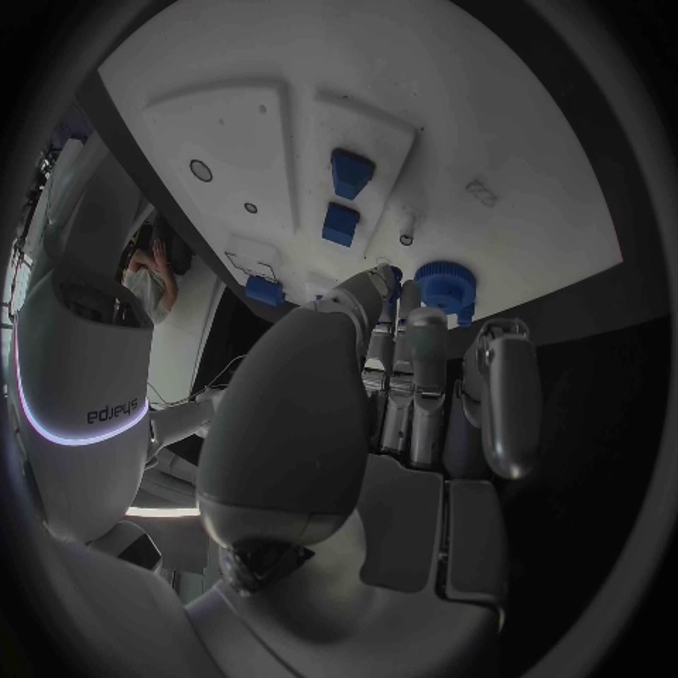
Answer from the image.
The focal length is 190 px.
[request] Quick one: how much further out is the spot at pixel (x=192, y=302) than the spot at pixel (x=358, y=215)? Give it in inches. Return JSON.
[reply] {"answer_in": 55.1}
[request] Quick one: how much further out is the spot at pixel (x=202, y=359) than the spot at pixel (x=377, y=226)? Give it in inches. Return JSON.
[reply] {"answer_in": 57.5}
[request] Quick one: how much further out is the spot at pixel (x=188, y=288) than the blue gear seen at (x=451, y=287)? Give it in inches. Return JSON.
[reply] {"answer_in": 53.2}
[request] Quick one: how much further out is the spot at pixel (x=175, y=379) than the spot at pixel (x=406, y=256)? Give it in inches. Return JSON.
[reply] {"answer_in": 51.0}
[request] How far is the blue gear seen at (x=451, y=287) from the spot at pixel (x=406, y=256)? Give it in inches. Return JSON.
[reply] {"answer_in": 1.7}
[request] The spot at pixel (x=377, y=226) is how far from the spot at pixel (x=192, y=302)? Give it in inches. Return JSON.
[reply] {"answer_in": 80.1}
